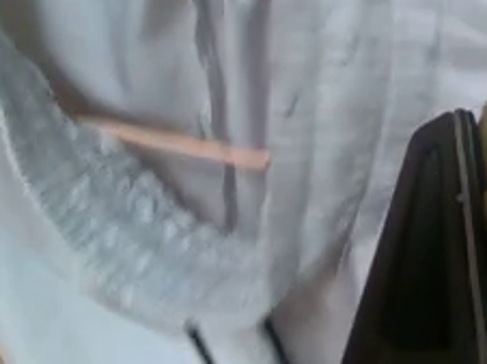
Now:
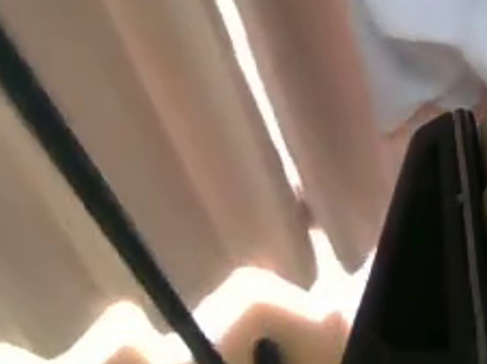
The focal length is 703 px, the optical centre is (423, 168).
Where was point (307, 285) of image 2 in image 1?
out of view
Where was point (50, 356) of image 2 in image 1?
out of view
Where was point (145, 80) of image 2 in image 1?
out of view
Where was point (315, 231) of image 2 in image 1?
out of view
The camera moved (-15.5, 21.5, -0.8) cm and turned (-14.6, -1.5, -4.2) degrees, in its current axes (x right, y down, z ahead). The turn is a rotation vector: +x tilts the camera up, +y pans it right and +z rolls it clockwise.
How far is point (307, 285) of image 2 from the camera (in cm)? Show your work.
Same point in image 1: out of view, so can't triangulate
Depth by eye ≈ 103.4 cm
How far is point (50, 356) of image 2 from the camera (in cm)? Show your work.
Same point in image 1: out of view, so can't triangulate
Depth by eye ≈ 101.2 cm
